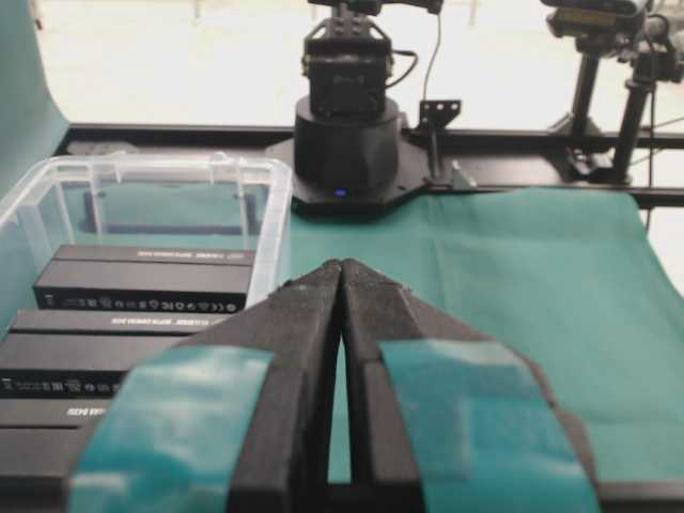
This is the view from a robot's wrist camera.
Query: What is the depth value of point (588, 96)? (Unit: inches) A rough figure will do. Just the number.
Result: 34
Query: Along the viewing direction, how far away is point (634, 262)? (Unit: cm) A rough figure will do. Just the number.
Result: 68
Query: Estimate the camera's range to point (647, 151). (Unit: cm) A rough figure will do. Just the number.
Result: 91
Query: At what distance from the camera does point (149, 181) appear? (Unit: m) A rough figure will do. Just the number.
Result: 0.51
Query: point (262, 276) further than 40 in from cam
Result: no
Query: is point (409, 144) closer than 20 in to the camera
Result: no
